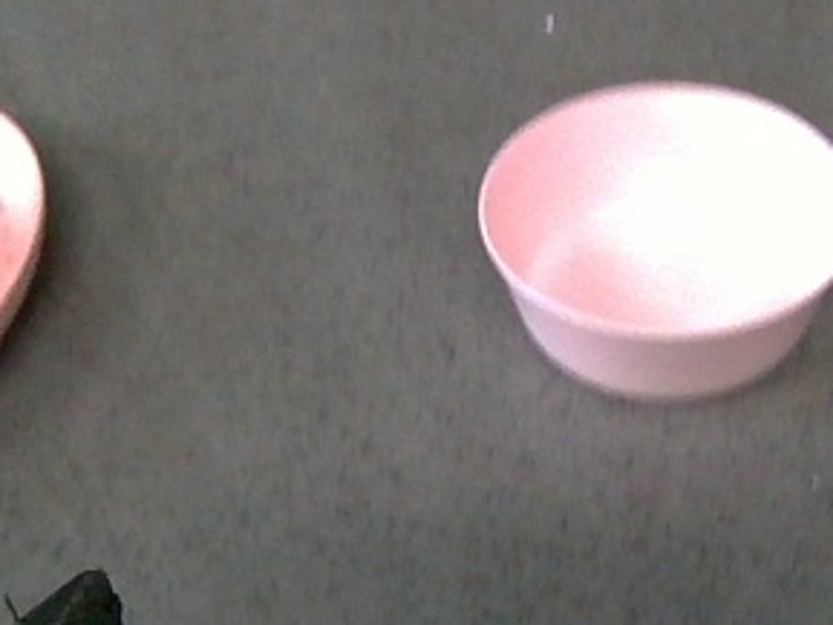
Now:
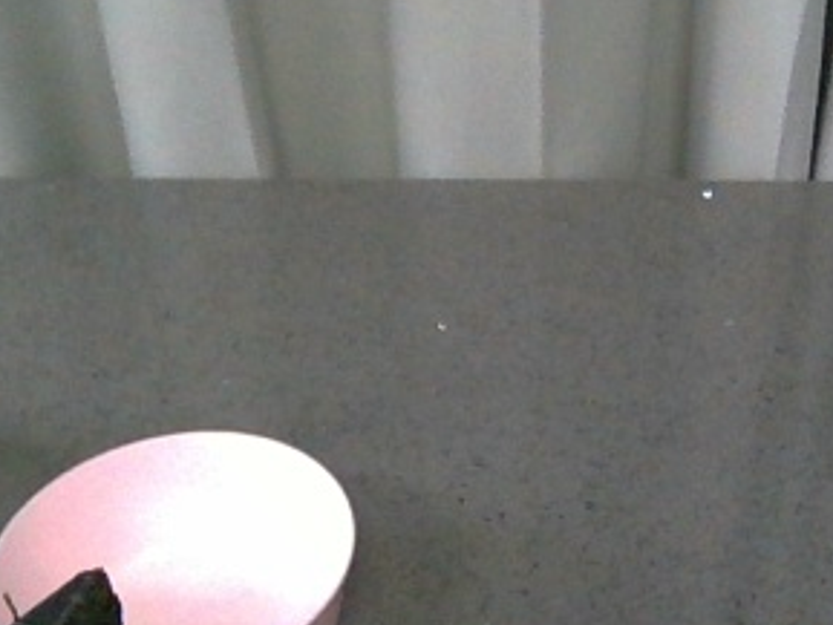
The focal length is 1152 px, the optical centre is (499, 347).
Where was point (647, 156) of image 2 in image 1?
out of view
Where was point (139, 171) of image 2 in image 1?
out of view
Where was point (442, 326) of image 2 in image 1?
[550, 23]
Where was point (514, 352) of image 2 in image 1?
[628, 49]
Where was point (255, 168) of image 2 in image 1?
out of view
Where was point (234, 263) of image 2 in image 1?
out of view
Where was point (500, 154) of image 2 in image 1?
out of view
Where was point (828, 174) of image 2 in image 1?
out of view
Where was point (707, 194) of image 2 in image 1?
out of view
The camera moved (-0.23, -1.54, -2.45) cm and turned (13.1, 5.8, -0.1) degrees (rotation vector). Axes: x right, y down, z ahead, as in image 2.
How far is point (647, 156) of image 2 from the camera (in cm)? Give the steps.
In image 1: out of view, so can't triangulate
Estimated depth ~ 72.9 cm
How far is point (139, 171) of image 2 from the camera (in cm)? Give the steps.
In image 1: out of view, so can't triangulate
Estimated depth ~ 73.9 cm
